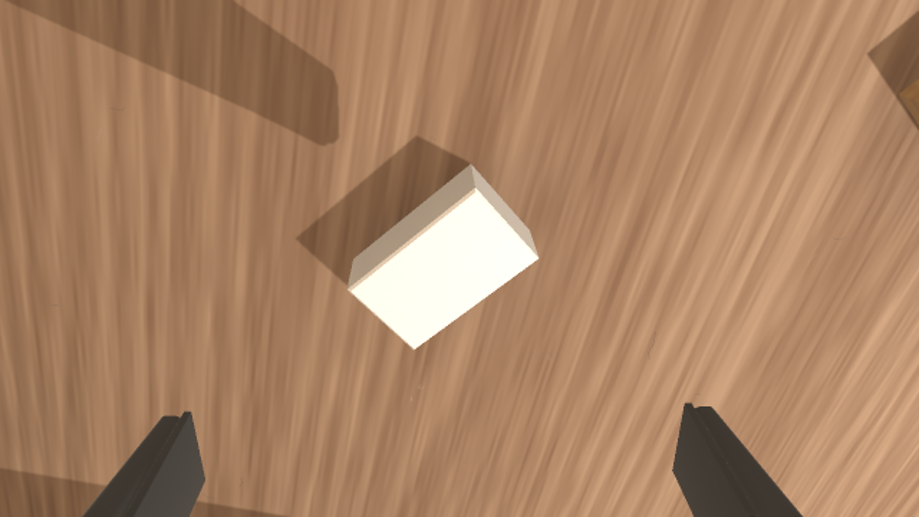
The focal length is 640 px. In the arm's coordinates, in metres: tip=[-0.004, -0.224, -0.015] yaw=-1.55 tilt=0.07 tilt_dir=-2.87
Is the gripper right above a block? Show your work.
Block: pixel (442, 259)
Spot straight below the gripper: (435, 269)
Gap right in the picture ≈ 0.002 m
Gap up in the picture ≈ 0.003 m
Picture right, in the arm's axes = (cos(yaw), sin(yaw)) = (cos(-1.55), sin(-1.55)) = (0.021, -1.000)
Picture up, in the arm's axes = (-sin(yaw), cos(yaw)) = (1.000, 0.021)
Move = gap right · picture right + gap up · picture up = 0.002 · (0.021, -1.000) + 0.003 · (1.000, 0.021) = (0.003, -0.002) m
New position = tip + move = (-0.004, -0.224) + (0.003, -0.002) = (-0.001, -0.226) m
Length of the move = √(0.003² + (-0.002)²) = 0.004 m
Lined up (within 0.02 m)? 0.004 < 0.02, so yes
